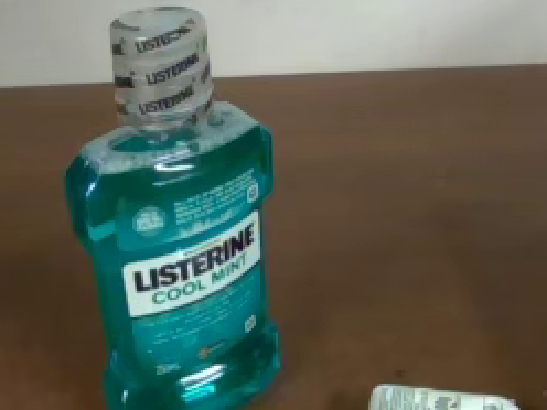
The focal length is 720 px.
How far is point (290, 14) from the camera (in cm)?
59.7
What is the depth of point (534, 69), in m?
0.608
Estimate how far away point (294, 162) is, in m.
0.493
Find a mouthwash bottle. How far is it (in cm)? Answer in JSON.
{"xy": [168, 179], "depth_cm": 23.8}
